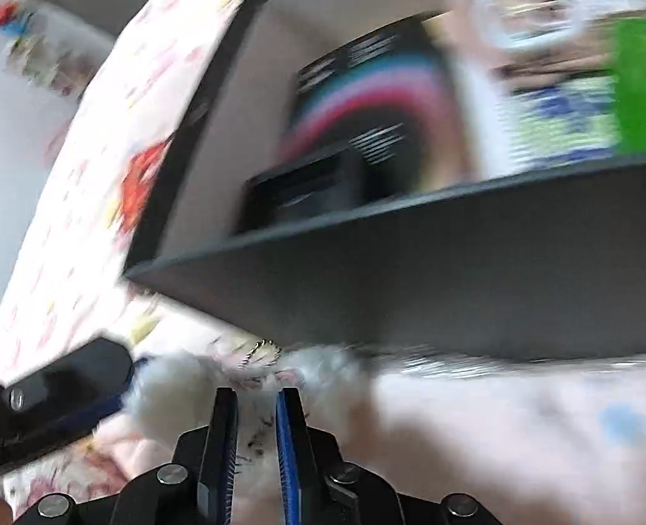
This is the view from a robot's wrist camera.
[INFO] distance the surface at (x=485, y=459) to the surface at (x=184, y=1): 0.94 metres
[INFO] distance the surface at (x=292, y=80) to the surface at (x=310, y=454): 0.22 metres
[INFO] distance the surface at (x=58, y=97) to the surface at (x=9, y=64): 0.46 metres
